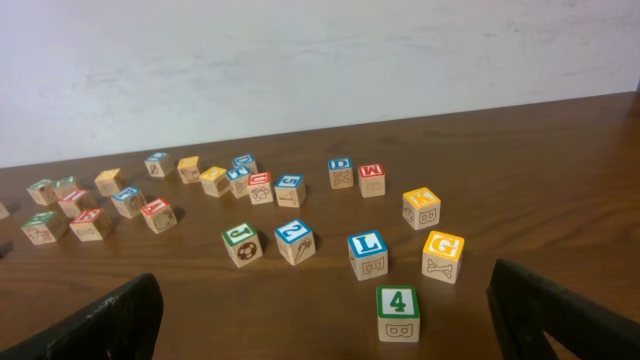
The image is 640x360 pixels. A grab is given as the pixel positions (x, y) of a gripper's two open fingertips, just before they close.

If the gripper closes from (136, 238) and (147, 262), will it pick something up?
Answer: No

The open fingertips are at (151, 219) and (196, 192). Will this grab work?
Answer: No

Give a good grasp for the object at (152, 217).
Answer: [[142, 228], [180, 217]]

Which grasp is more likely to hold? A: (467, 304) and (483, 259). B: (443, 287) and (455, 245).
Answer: B

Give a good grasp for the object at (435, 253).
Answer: [[414, 255], [473, 272]]

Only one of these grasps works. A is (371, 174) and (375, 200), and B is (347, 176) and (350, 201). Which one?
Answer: A

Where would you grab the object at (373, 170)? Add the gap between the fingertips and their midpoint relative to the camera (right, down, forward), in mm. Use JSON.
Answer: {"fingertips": [[353, 192], [391, 184]], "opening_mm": 51, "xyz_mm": [72, 13, 419]}

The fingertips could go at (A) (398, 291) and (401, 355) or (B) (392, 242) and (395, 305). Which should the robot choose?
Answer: A

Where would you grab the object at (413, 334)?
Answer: [[364, 318], [431, 322]]

